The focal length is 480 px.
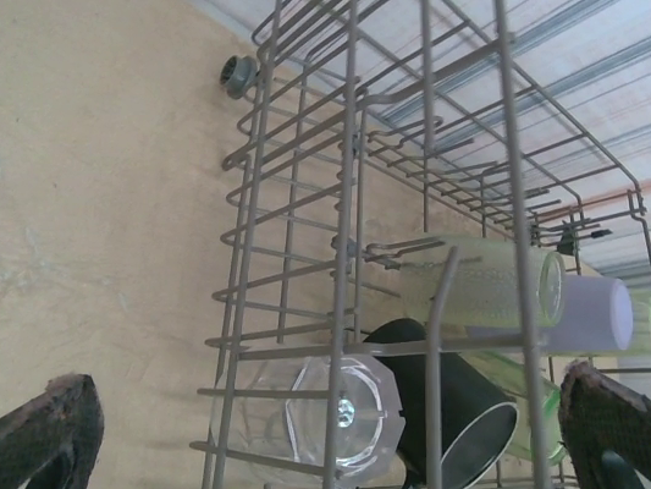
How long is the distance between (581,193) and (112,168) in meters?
0.637

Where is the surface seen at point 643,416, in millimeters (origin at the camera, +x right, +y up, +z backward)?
(50, -27, -75)

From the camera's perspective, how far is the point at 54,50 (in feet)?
1.008

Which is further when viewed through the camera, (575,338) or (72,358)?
(575,338)

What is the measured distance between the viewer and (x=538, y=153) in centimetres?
59.5

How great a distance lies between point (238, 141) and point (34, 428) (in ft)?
1.112

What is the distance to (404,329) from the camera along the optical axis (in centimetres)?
35.6

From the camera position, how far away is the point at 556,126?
0.557 meters

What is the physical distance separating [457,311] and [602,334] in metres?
0.128

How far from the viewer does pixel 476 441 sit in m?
0.328

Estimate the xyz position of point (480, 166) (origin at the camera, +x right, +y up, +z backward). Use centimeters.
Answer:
(20.7, 10.4, -63.3)

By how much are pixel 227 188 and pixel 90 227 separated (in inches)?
4.33

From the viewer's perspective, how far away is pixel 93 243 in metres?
0.297

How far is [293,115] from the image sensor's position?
439 millimetres

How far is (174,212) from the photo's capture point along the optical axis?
0.339 m

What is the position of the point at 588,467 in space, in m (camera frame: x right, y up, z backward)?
(0.048, -0.040, -0.087)

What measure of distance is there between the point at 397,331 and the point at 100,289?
20.6 cm

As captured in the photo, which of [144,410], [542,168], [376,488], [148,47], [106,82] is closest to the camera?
[144,410]

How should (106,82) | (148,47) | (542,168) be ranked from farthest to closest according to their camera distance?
(542,168) > (148,47) > (106,82)

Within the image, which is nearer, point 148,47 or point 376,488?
point 148,47

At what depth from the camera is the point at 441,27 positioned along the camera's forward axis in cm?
44.3

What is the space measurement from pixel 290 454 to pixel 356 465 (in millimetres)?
34

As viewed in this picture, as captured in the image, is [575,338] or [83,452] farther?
[575,338]
